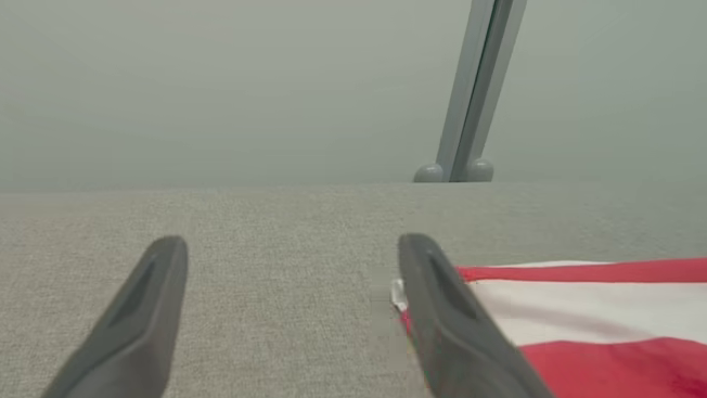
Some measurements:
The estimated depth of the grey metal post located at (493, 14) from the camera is 64.4cm.
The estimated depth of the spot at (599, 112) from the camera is 74.8cm.
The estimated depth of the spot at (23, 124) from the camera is 54.0cm.
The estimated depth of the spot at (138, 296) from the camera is 8.3cm.
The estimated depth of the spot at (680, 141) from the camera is 80.5cm.
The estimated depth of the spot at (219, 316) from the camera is 23.4cm.
